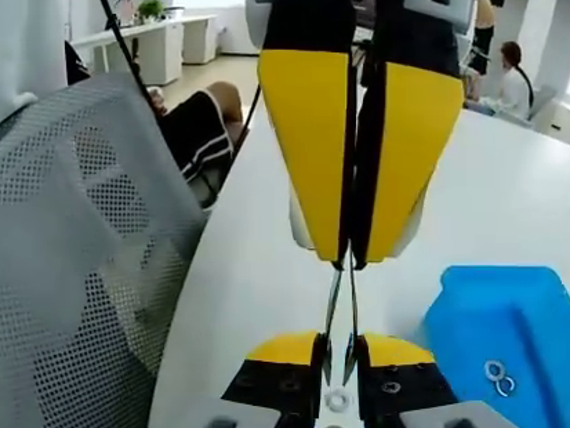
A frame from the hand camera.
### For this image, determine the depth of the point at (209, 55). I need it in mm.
From the viewpoint of this photo, the point at (209, 55) is 3700 mm away.

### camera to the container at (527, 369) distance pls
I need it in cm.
Relative to the camera, the container at (527, 369) sits at a depth of 14.6 cm.

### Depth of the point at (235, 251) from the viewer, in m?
From where the picture was taken, the point at (235, 251) is about 0.245 m away.

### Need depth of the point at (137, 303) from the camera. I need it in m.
Looking through the camera, the point at (137, 303) is about 0.210 m away.

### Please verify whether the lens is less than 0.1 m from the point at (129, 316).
No.

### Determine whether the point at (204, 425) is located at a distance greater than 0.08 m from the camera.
No.

